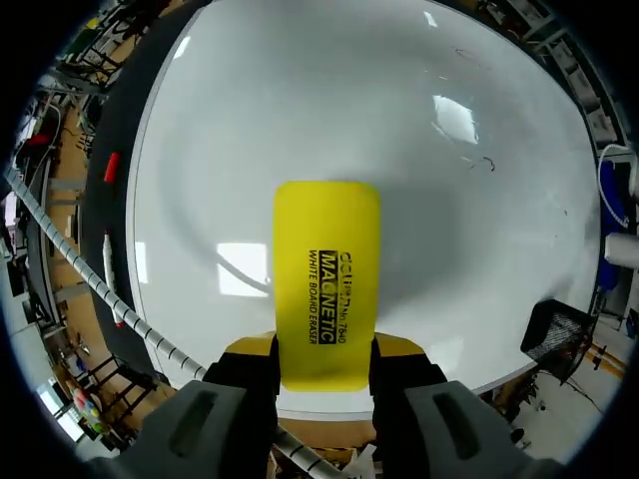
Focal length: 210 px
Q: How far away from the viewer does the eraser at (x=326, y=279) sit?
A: approx. 8.6 cm
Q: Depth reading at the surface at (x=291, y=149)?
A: approx. 14.6 cm
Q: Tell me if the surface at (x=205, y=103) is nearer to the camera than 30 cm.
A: yes
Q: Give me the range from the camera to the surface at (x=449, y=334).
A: approx. 15.9 cm
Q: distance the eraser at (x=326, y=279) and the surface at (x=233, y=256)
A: approx. 9.9 cm
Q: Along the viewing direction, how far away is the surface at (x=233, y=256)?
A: approx. 15.3 cm
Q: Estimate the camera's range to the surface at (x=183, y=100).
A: approx. 13.9 cm
